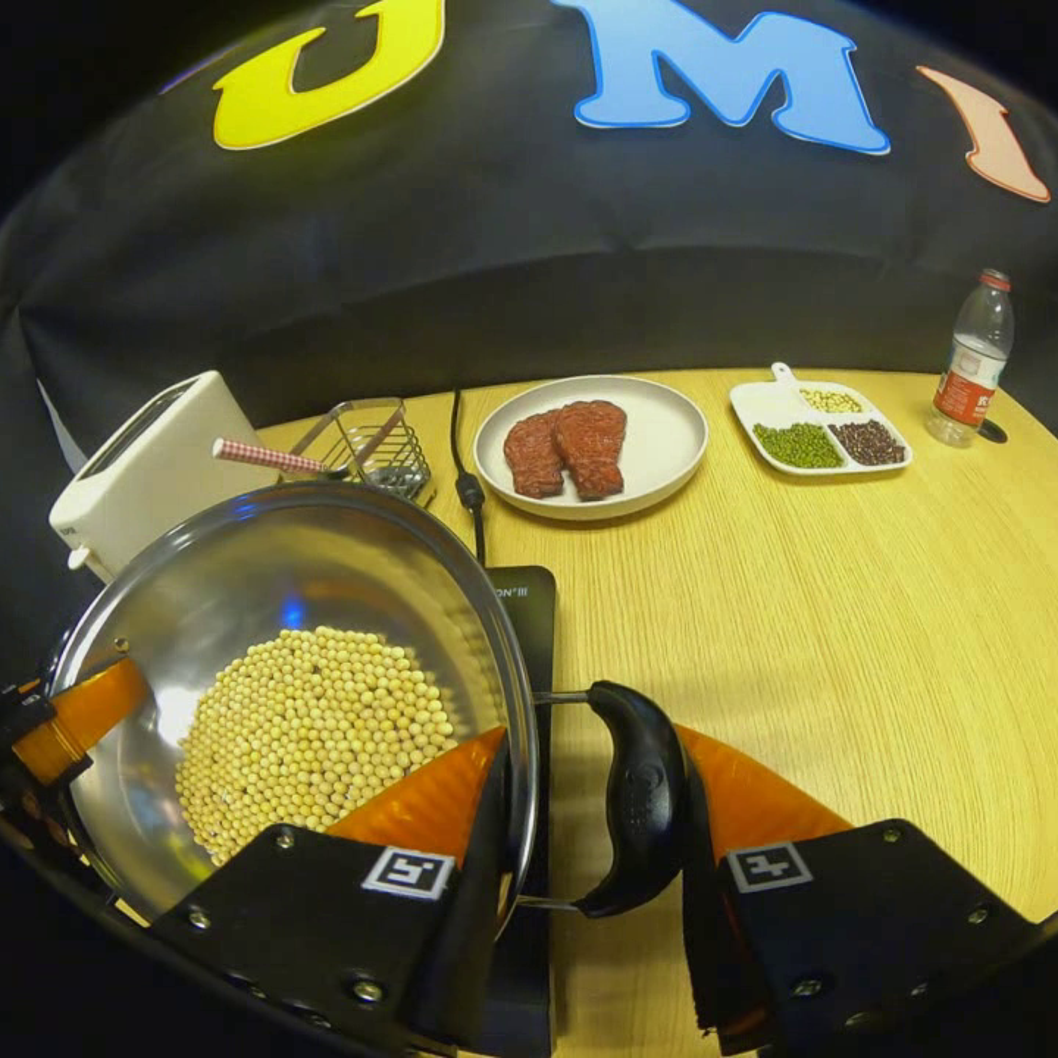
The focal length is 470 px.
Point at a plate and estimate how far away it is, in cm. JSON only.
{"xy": [664, 445], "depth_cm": 41.4}
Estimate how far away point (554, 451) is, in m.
0.397
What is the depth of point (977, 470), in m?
0.351
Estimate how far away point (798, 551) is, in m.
0.322
